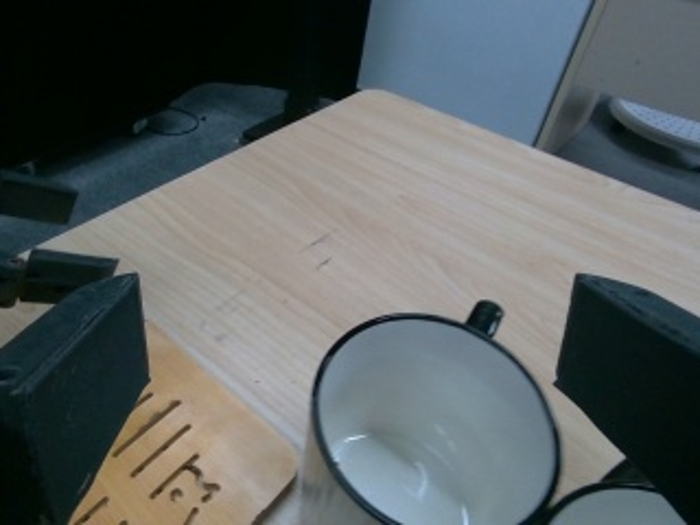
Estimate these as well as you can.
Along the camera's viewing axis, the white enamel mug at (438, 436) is 23.1 centimetres out.
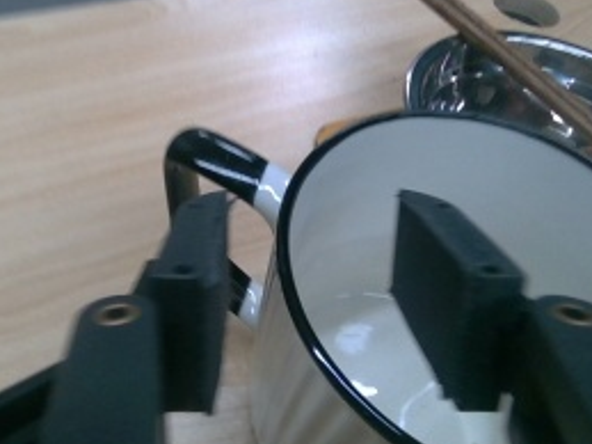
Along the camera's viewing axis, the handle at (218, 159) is 11.7 centimetres out.
